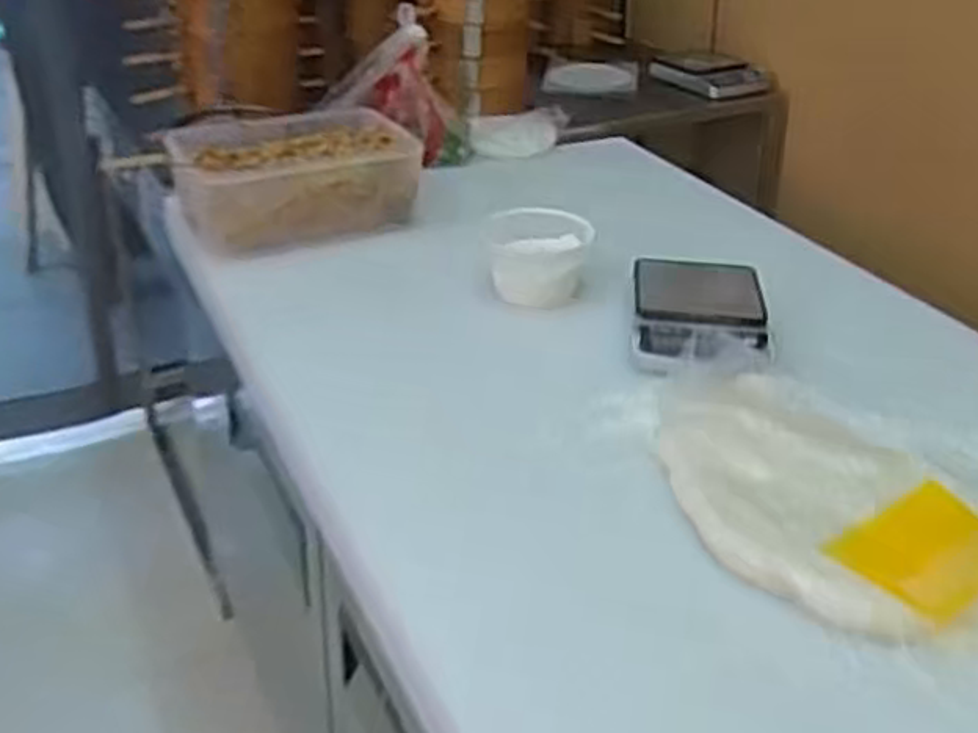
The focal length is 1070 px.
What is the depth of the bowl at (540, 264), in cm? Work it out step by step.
Edges: (486, 238), (594, 238)
Real size ~ 13.6 cm
Size in the image = 594 - 486 = 108 px
Depth = focal length * real size / size in the image = 1070 * 13.6 / 108 = 134.7 cm
